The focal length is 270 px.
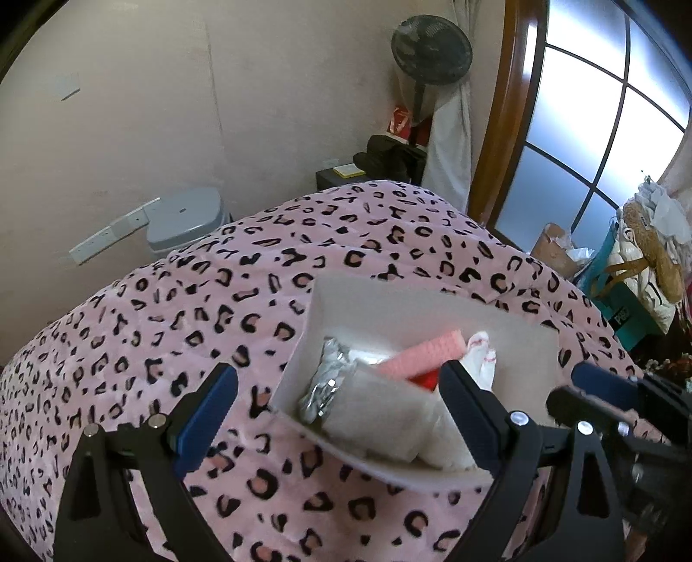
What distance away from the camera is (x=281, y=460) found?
0.245m

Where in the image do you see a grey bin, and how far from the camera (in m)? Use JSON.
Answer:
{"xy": [186, 221], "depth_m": 0.706}

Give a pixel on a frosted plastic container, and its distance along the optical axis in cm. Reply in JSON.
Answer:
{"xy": [381, 419], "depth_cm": 18.2}

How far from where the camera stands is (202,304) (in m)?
0.392

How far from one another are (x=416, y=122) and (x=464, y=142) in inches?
10.24

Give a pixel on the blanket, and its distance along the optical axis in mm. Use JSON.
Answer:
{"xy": [216, 324], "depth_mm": 370}

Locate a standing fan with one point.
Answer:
(428, 48)

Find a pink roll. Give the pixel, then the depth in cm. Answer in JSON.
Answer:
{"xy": [424, 355], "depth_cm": 21.0}

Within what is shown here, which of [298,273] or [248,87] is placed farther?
[248,87]

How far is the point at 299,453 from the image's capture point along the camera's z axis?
25.1cm

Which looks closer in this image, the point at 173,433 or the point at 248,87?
the point at 173,433

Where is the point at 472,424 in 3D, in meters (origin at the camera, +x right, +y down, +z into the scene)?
(0.047, 0.047, 0.076)

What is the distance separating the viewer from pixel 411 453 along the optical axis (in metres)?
0.177

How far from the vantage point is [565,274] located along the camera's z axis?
0.752 metres

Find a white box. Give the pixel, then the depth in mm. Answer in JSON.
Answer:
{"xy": [389, 303], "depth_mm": 212}

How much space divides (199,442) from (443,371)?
10.0cm

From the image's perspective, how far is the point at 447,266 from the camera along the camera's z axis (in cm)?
43.5

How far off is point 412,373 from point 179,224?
782mm

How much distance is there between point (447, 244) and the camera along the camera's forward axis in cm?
45.0

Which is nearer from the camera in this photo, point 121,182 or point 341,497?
point 341,497

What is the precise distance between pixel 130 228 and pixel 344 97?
43.61 inches

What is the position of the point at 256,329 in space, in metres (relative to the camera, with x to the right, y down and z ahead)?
(-0.117, 0.056, 0.361)

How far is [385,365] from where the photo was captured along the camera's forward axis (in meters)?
0.227
